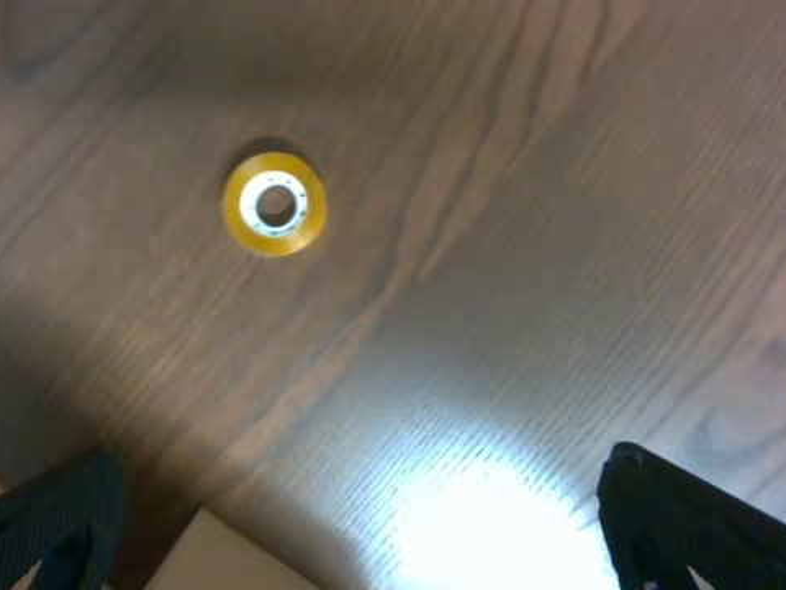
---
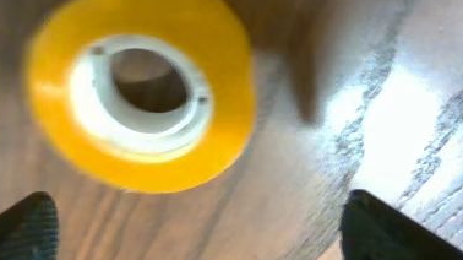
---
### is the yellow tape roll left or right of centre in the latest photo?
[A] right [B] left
[B]

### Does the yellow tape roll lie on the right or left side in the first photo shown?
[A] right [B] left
[B]

